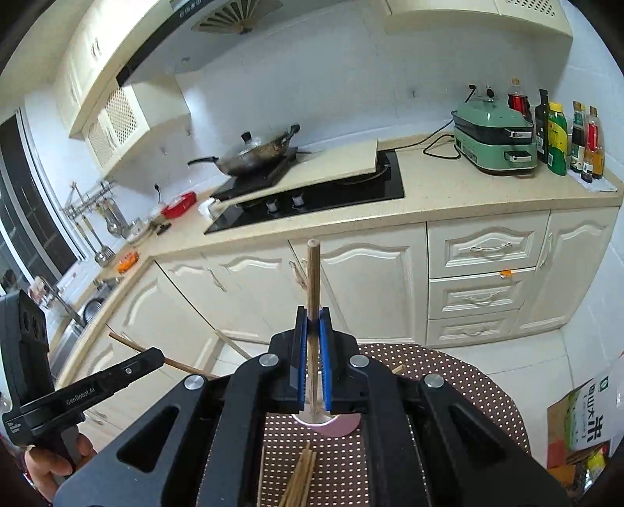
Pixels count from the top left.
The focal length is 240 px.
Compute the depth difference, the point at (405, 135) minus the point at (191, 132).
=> -8.7 in
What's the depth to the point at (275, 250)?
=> 30.2 in
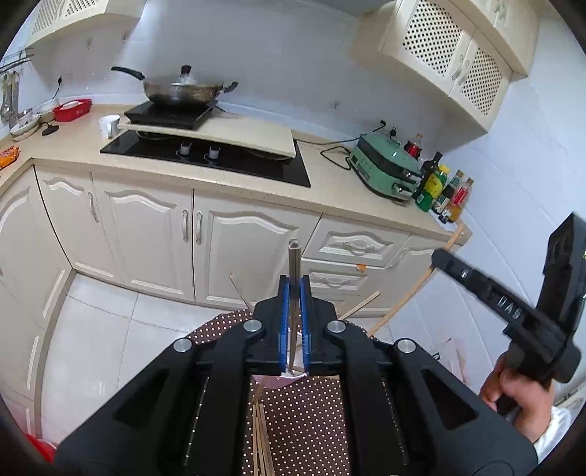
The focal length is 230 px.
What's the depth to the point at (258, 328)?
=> 3.1 in
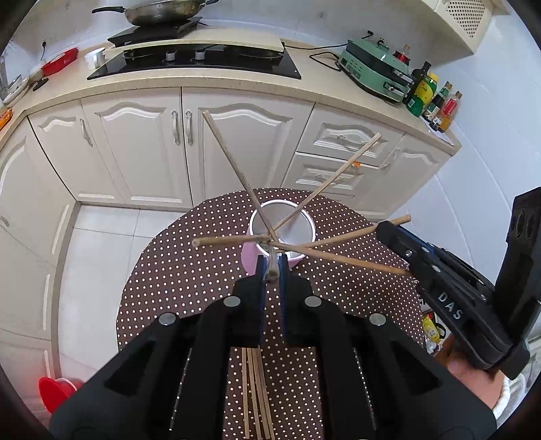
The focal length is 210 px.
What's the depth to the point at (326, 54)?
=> 32.8 in
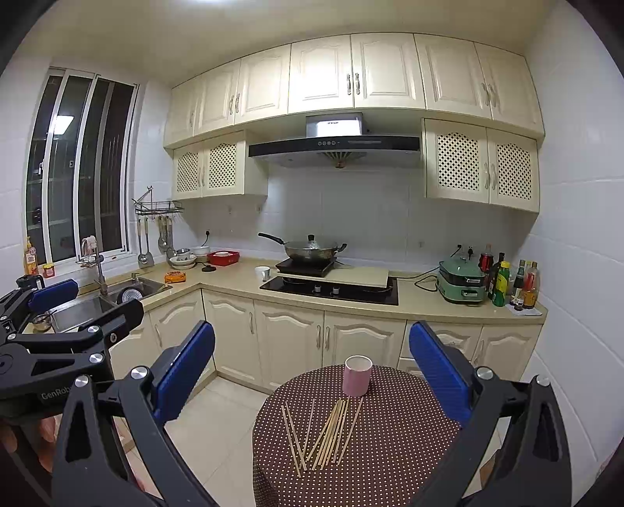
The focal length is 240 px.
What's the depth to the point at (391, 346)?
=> 42.2 in
